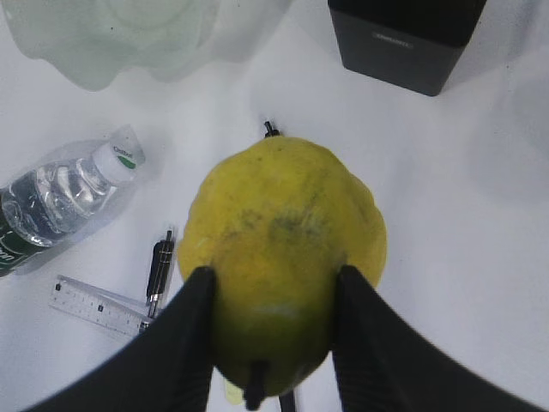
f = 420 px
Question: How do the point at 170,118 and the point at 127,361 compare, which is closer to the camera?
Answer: The point at 127,361

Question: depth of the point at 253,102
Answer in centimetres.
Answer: 34.2 centimetres

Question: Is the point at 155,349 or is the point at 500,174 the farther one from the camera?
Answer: The point at 500,174

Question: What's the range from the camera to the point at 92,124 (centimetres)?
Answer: 38.0 centimetres

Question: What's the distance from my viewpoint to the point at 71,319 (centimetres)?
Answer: 37.7 centimetres

